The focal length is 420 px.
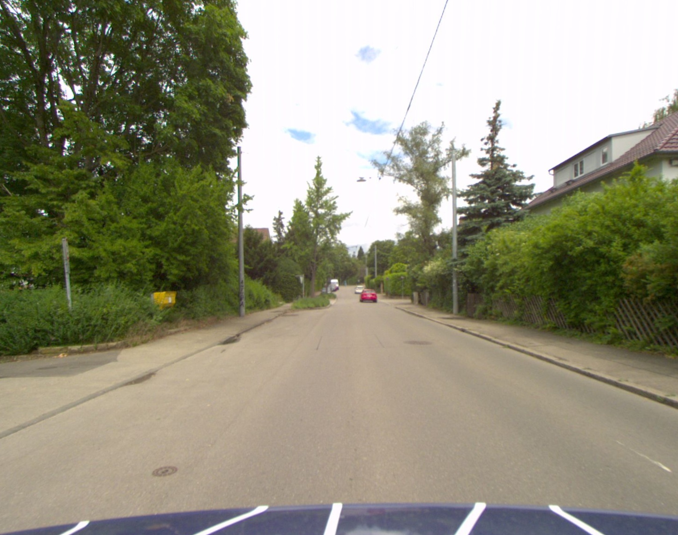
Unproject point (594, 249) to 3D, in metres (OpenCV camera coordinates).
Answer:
(5.97, -0.40, 9.94)

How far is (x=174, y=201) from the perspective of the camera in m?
14.8

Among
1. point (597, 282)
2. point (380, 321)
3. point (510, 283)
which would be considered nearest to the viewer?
point (597, 282)

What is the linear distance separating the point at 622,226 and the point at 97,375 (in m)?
12.2

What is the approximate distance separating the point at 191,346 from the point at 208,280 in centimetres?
844

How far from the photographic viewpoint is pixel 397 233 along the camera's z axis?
3795 centimetres

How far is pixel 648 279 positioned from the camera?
28.4 feet

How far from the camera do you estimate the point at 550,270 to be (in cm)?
1100

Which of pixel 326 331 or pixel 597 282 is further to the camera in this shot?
pixel 326 331

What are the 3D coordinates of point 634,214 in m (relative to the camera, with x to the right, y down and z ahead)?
(6.64, -1.16, 9.59)

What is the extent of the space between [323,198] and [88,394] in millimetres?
28335

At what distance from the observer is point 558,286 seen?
1212 cm

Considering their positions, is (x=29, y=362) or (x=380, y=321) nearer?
(x=29, y=362)

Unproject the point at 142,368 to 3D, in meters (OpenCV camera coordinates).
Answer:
(-4.37, 2.26, 9.30)

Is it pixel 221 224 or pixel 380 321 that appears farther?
pixel 380 321

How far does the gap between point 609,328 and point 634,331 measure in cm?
125

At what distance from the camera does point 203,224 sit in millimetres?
15168

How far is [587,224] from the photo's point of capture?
10.4m

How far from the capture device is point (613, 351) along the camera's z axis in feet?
31.9

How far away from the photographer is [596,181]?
23.2 m

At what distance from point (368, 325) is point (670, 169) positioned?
15.1 meters

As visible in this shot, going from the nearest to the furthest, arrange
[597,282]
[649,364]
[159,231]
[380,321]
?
[649,364]
[597,282]
[159,231]
[380,321]

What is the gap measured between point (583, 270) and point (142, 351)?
11.8 meters
